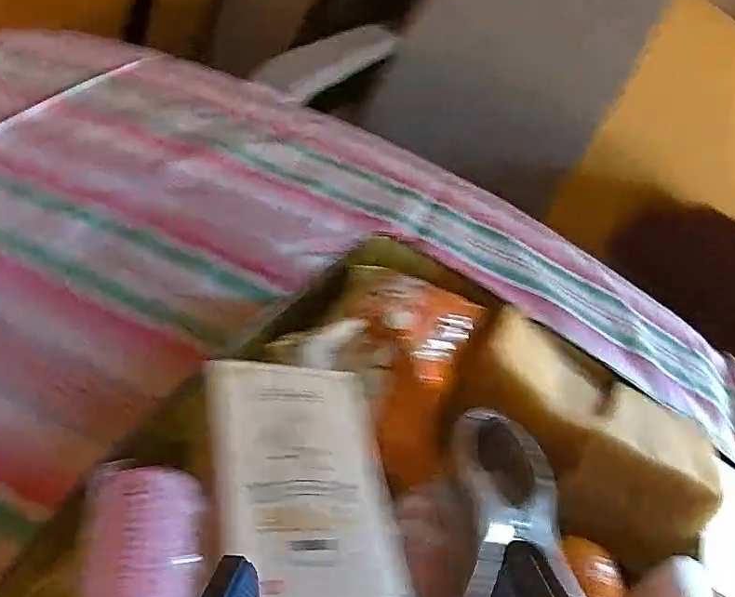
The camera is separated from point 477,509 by 18.0 cm.
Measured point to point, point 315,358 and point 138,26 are 102.0 cm apart.
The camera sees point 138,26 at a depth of 96.3 cm.
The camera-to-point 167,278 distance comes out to 29.3 cm.
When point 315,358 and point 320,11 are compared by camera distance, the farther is point 320,11.
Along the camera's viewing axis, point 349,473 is 17.1 cm out.
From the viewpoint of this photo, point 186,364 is 25.5 cm away.
